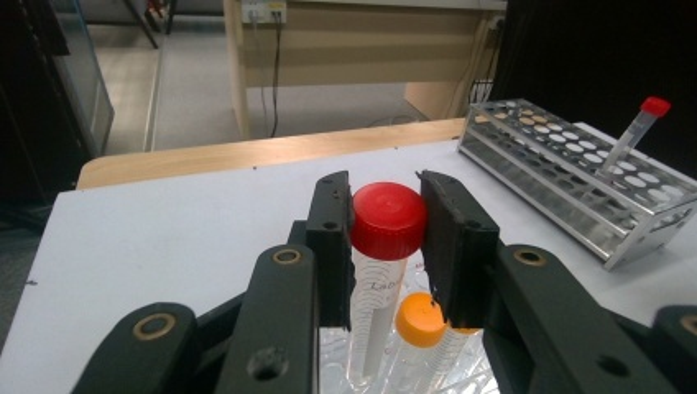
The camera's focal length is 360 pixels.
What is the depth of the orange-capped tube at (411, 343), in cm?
14.8
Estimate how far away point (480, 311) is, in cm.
8.3
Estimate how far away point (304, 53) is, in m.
1.51
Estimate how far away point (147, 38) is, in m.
3.15
